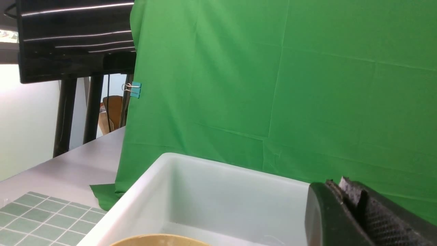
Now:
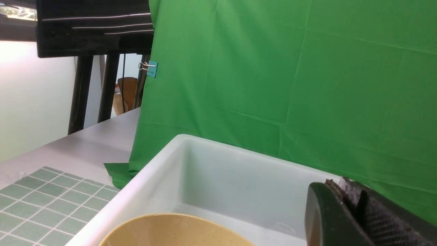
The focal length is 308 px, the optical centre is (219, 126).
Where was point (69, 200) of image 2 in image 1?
[55, 225]
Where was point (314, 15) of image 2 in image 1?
[289, 34]
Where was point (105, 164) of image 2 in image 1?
[91, 186]
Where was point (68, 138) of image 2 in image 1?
[53, 162]
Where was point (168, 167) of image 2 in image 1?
[153, 187]
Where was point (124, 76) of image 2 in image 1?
[109, 94]
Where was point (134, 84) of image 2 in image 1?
[120, 102]
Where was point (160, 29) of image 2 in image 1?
[142, 51]
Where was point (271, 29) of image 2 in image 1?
[250, 48]
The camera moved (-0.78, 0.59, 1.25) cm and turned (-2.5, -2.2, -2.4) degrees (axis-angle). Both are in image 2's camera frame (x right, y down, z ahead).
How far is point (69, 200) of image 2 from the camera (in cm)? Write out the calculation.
Same point in image 1: (55, 225)
Lens distortion: small
Without the rotation = (55, 225) rotated by (2.5, 2.2, 2.4) degrees = (68, 202)
Shift in y = 202 - 200 = 2 px, too small to triangulate
Estimated depth ≈ 53.5 cm
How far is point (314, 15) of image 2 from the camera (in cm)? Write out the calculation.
Same point in image 1: (289, 34)
Lens distortion: small
Without the rotation = (289, 34) rotated by (2.5, 2.2, 2.4) degrees = (307, 22)
Shift in x = 307 - 314 = -7 px, too small to triangulate
Estimated depth ≈ 55.8 cm
